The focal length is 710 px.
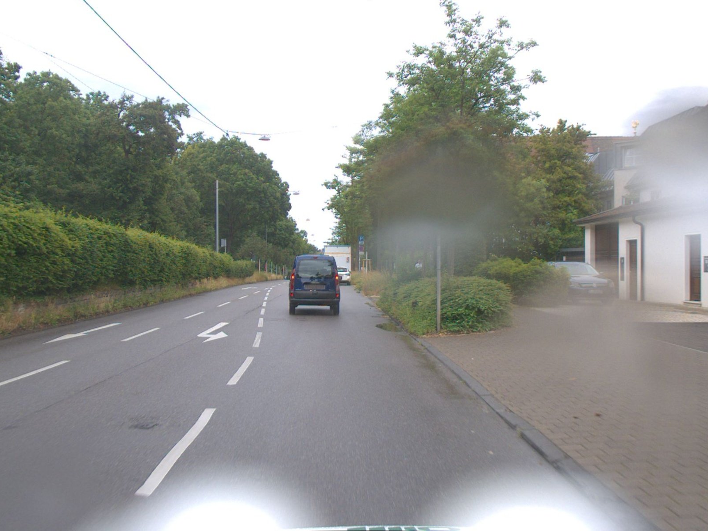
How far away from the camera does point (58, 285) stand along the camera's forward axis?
20.0 meters

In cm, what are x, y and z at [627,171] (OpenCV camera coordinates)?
(1530, -504, 3968)

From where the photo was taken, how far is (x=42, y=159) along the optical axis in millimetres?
41940

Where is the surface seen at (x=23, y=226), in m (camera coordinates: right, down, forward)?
(-8.02, -0.90, 17.47)

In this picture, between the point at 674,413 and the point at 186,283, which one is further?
the point at 186,283

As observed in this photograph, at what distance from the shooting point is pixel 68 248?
19.9m

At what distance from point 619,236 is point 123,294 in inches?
790

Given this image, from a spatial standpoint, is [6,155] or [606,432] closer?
[606,432]

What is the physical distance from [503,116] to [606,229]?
1707cm

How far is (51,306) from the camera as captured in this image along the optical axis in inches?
777

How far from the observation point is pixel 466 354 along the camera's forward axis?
11939mm

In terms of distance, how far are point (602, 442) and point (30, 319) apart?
15.5 metres

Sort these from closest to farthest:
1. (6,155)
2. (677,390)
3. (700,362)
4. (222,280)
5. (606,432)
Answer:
(606,432), (677,390), (700,362), (6,155), (222,280)

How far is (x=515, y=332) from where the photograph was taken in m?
14.5

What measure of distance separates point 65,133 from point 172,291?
14.7 metres

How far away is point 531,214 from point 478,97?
2177cm

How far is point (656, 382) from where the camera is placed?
8.28m

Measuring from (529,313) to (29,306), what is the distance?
1298 cm

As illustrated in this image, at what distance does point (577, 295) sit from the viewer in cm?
2324

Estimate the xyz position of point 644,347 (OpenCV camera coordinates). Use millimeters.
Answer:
(4757, 1278, 11629)

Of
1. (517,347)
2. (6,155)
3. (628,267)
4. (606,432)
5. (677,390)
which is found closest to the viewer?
(606,432)

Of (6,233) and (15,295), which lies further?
(15,295)

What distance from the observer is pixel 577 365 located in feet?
32.4
